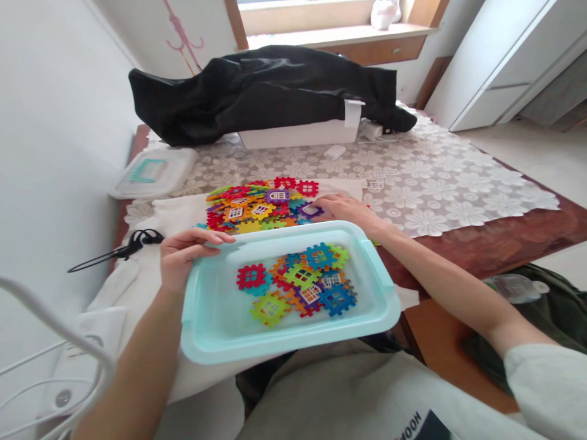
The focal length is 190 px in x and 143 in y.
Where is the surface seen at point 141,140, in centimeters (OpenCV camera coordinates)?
(-50.8, -35.8, 68.4)

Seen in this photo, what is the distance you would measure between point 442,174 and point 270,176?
0.462 metres

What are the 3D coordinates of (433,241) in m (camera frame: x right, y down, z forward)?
(0.290, 0.059, 0.381)

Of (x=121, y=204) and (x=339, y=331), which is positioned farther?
(x=121, y=204)

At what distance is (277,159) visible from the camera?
567mm

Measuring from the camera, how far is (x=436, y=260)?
0.289 metres

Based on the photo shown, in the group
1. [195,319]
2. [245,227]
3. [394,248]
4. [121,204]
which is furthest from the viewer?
[121,204]

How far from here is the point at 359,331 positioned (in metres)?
0.200

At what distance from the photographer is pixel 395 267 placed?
355mm

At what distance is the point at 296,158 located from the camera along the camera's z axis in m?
0.563

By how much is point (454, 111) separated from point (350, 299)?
240.2 centimetres

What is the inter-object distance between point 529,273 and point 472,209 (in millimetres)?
378

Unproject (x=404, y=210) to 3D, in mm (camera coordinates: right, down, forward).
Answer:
(256, -29, 427)

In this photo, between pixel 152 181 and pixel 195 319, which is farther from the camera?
pixel 152 181

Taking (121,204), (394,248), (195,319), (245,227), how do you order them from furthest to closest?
1. (121,204)
2. (245,227)
3. (394,248)
4. (195,319)

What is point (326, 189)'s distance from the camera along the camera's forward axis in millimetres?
469

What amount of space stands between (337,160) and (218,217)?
38.5 cm

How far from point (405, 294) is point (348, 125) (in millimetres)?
517

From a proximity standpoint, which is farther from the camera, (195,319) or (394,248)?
(394,248)

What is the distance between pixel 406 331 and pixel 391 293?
0.510 metres

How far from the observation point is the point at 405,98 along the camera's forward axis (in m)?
1.886

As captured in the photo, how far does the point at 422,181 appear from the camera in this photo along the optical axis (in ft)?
1.555

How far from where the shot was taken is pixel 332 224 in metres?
0.280
